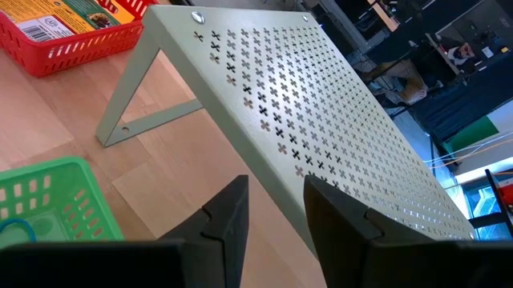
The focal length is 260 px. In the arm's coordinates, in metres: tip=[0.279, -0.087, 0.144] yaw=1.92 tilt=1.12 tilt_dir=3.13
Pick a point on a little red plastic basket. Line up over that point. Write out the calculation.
Little red plastic basket: pixel (45, 57)
Going straight down, the gripper lands at: (151, 261)
Gap right in the image: about -0.131 m
Gap up in the image: about 0.132 m
Image right, in the arm's axes = (cos(yaw), sin(yaw)) = (cos(1.92), sin(1.92)) = (-0.342, 0.940)
Image up, in the arm's axes = (-sin(yaw), cos(yaw)) = (-0.940, -0.342)
Move = gap right * image right + gap up * image up = -0.131 * (-0.342, 0.940) + 0.132 * (-0.940, -0.342) = (-0.079, -0.168) m
Goal = tip + move = (0.279, -0.087) + (-0.079, -0.168) = (0.200, -0.255) m
Distance to move = sqrt((-0.079)^2 + (-0.168)^2) = 0.186 m
Lined up before the move (within 0.02 m)? 0.186 >= 0.02, so no
